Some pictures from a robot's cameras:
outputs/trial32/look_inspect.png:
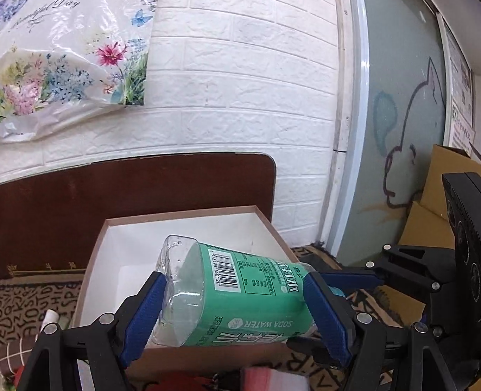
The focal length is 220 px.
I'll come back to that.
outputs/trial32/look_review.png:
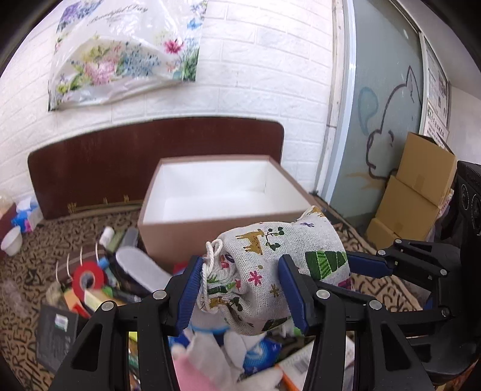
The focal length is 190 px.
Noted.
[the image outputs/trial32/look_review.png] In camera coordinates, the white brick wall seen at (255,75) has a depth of 41.4 centimetres.
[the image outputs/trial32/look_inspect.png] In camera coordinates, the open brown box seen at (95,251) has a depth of 27.1 centimetres.
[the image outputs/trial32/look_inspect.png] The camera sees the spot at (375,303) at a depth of 32.8 centimetres.
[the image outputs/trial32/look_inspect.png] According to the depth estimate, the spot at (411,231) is 75.0 centimetres from the camera.
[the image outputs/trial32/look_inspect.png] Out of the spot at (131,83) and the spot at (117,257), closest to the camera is the spot at (131,83).
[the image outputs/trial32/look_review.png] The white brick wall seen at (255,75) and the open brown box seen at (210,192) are 35.8 centimetres apart.
